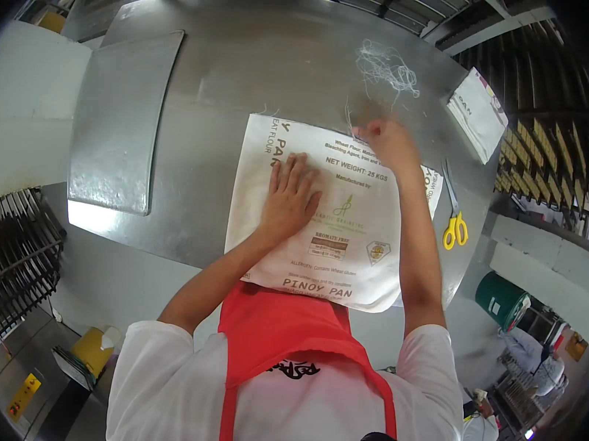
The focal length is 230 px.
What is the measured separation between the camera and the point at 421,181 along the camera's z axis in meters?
0.305

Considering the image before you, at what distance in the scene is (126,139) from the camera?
1.271 feet

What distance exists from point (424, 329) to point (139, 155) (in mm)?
635

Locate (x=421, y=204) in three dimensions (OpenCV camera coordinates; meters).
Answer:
(0.193, -0.026, 0.303)

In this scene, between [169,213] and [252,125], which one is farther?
[169,213]

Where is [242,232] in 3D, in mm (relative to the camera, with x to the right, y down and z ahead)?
(-106, 25, 456)

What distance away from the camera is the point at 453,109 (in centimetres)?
41.2

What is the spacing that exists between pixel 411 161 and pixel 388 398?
31.8 centimetres

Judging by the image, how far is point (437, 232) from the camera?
485 mm

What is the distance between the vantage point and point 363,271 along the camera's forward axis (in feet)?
1.645

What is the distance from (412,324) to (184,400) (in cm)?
34.9

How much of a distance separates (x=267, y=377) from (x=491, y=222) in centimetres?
218.0

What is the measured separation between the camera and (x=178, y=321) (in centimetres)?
29.7

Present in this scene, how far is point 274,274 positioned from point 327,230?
15.0 cm

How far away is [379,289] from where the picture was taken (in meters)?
0.518

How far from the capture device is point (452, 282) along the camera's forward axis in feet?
1.830

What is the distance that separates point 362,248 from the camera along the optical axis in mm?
487

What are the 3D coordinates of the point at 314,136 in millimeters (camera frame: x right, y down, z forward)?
(40, -165, 422)

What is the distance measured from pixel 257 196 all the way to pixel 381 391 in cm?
39.2
